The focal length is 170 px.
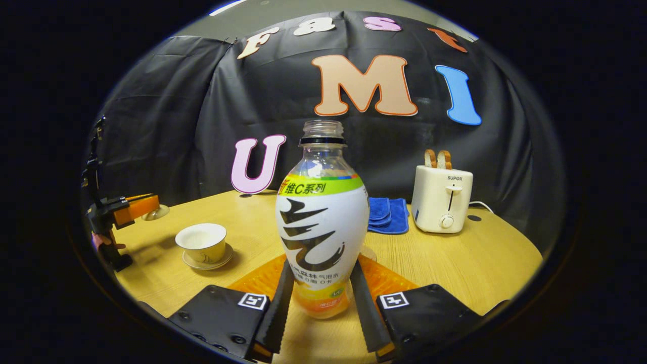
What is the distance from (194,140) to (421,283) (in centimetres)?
127.4

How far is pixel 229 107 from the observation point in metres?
0.692

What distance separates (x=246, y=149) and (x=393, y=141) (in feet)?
2.269

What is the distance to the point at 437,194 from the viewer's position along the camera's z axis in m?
0.353

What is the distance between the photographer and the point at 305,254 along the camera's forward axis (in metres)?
0.087

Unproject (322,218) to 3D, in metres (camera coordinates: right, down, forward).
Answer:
(-0.001, 0.019, 0.080)

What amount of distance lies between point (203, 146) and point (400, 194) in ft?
3.725

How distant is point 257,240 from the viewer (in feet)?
1.269

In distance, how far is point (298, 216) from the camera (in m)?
0.082

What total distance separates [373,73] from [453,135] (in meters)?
0.521

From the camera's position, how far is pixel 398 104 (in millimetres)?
583

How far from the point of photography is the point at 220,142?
2.440 ft

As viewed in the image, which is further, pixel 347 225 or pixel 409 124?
pixel 409 124

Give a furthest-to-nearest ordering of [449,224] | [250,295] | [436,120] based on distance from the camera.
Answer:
[436,120], [449,224], [250,295]

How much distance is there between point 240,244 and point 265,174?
0.447m

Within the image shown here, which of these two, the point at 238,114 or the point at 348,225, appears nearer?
the point at 348,225

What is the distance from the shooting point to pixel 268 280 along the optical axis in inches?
3.53

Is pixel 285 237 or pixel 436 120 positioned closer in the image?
pixel 285 237

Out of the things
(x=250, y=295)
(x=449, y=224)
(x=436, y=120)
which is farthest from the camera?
(x=436, y=120)

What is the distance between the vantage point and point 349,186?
0.283 feet

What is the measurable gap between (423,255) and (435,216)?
0.139m

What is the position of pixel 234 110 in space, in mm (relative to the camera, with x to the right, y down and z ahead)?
(-499, -472, 695)

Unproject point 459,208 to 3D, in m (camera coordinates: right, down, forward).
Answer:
(0.379, 0.070, 0.327)
